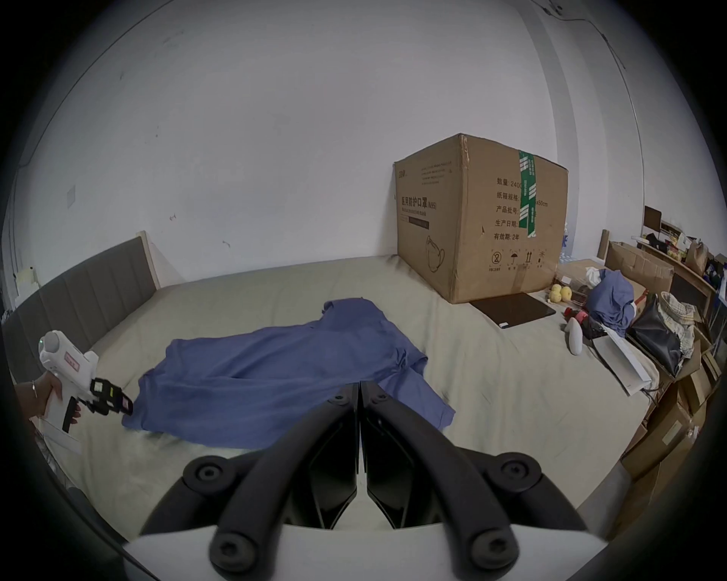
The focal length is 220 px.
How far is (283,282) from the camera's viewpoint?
0.86 meters

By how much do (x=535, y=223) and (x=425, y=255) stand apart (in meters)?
0.43

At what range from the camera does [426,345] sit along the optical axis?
45.7 centimetres

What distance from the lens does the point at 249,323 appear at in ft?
1.86

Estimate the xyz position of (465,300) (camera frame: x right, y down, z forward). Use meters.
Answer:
(0.322, 0.028, 0.632)

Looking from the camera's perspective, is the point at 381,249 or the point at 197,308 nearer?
the point at 197,308

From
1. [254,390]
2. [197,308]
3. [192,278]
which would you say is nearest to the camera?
[254,390]

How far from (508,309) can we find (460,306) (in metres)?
0.16

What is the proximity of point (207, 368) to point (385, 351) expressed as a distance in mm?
412

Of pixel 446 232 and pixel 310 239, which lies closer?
pixel 446 232

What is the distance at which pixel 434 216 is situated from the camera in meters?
0.67

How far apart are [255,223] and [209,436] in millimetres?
988

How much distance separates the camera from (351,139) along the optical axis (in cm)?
89.2

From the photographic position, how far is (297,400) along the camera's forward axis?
0.34m

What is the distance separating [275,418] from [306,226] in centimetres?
92.8

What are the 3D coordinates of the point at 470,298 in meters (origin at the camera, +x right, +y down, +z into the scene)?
(0.338, 0.024, 0.631)

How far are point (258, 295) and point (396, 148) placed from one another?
0.95 metres

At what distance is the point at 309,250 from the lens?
3.568 feet

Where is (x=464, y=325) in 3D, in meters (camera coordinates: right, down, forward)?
(0.262, 0.088, 0.516)

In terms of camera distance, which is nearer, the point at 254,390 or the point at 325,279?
the point at 254,390

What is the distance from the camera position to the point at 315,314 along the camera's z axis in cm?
60.7

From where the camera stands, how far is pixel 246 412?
303 mm

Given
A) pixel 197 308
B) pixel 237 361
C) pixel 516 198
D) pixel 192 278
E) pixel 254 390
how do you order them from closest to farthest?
1. pixel 254 390
2. pixel 237 361
3. pixel 516 198
4. pixel 197 308
5. pixel 192 278
